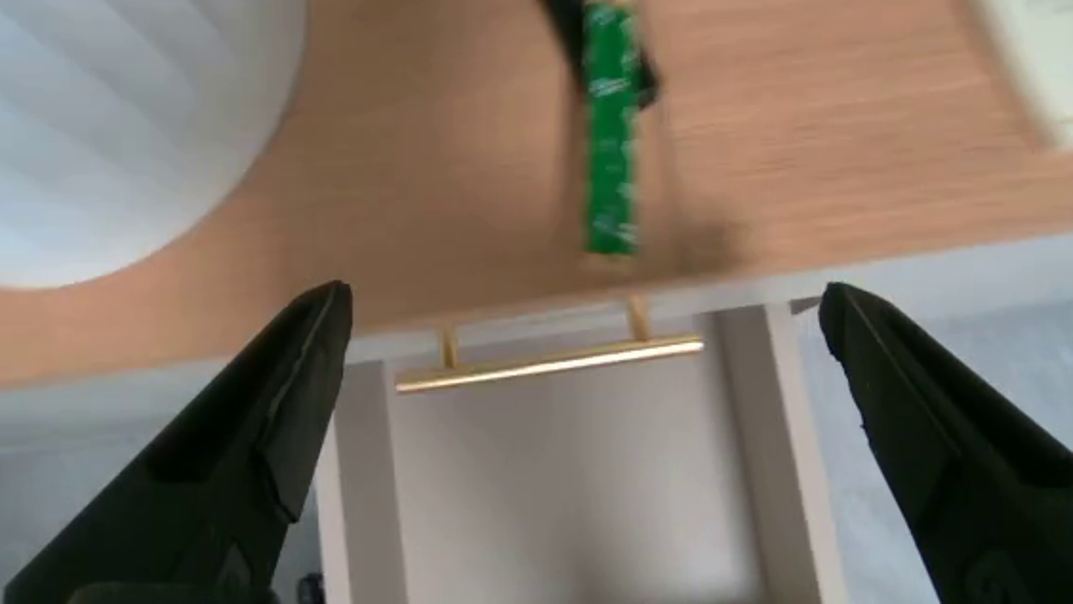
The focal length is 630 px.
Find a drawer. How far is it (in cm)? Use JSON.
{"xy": [587, 505], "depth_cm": 57.8}
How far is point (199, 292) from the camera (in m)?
0.183
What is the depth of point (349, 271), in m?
0.185
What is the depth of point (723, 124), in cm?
19.3
